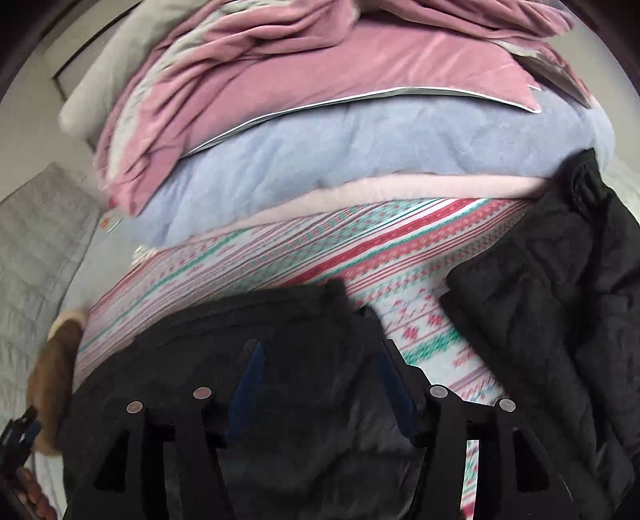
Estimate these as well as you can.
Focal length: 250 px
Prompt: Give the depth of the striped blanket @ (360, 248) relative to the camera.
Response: 31.0 cm

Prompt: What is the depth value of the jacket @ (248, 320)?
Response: 25.0 cm

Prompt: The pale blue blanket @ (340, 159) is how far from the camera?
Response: 27.9 cm

